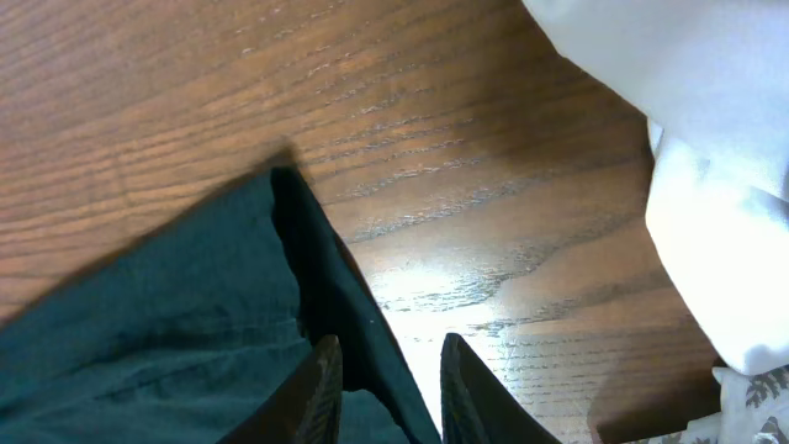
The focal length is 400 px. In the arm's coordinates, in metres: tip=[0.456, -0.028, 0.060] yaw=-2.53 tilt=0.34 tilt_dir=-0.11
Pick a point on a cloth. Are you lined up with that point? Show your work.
Cloth: at (688, 56)
Going straight down, the gripper lands at: (436, 272)
Gap right in the picture: about 0.064 m
Gap up in the picture: about 0.071 m
Picture right, in the arm's axes = (cos(yaw), sin(yaw)) = (cos(-2.53), sin(-2.53)) = (-0.819, -0.574)
Picture up, in the arm's axes = (-sin(yaw), cos(yaw)) = (0.574, -0.819)
Move = gap right * picture right + gap up * picture up = 0.064 * (-0.819, -0.574) + 0.071 * (0.574, -0.819) = (-0.012, -0.095) m
Goal = tip + move = (0.456, -0.028) + (-0.012, -0.095) = (0.444, -0.123) m
Length of the move = sqrt((-0.012)^2 + (-0.095)^2) = 0.096 m
Lined up (within 0.02 m)? 0.096 >= 0.02, so no
